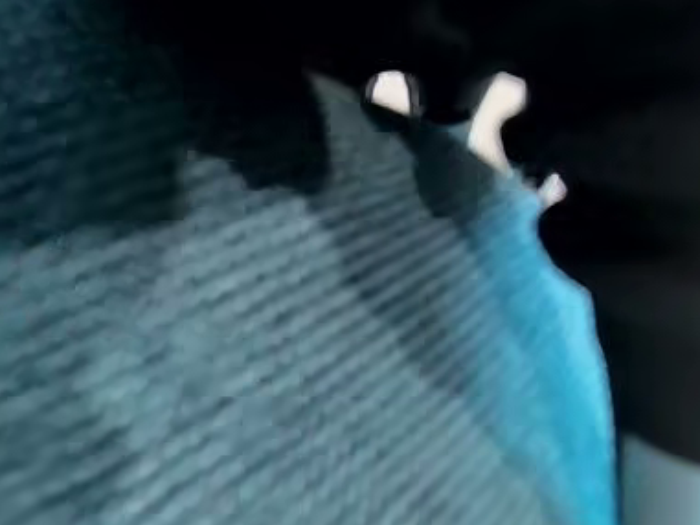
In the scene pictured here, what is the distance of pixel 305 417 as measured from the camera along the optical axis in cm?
7.2

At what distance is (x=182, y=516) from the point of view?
6.0cm

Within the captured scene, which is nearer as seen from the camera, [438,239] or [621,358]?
[621,358]

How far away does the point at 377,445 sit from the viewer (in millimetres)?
74

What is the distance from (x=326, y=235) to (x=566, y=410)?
0.158ft

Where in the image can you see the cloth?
(199, 474)

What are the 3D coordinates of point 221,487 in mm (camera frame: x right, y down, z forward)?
(-14, 25, 63)

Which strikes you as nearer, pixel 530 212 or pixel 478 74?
pixel 478 74

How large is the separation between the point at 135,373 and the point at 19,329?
12 mm

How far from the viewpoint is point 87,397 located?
64 mm

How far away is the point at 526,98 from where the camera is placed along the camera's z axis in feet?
0.214

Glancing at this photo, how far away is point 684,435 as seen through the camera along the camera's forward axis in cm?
5.5

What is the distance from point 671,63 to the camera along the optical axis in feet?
0.156

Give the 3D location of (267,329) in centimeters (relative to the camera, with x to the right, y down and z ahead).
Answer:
(-1.1, 0.9, 7.6)

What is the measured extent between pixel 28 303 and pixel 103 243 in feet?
0.036

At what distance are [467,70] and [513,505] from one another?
0.197 ft

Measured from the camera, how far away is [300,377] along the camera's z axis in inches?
2.93
